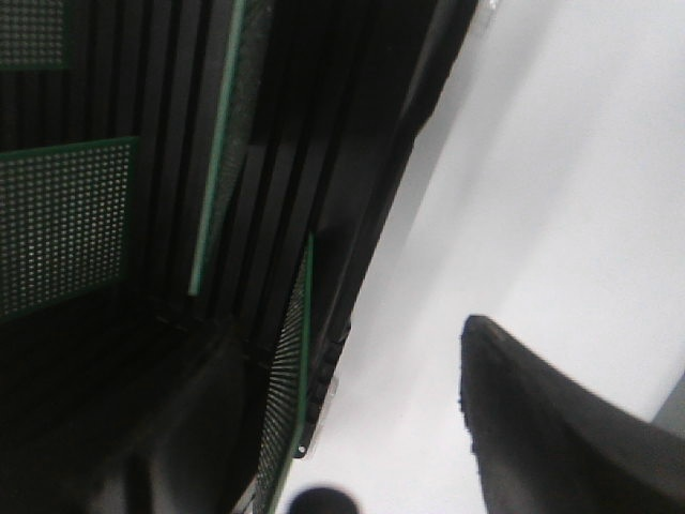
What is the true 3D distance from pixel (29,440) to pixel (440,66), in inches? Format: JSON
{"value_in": 5.8}
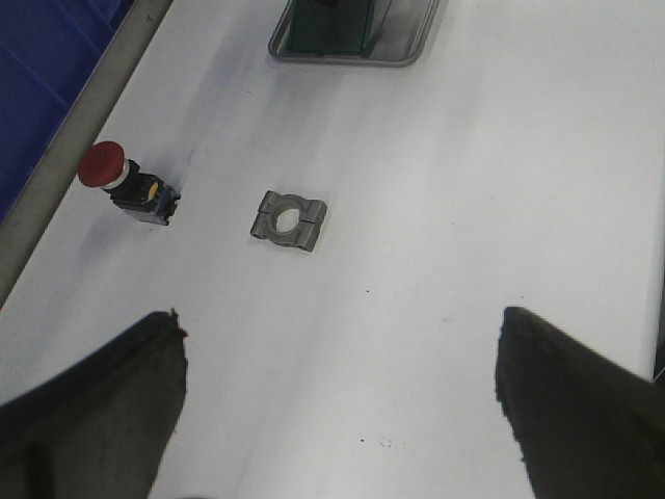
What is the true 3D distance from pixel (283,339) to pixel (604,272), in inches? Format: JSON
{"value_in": 7.9}
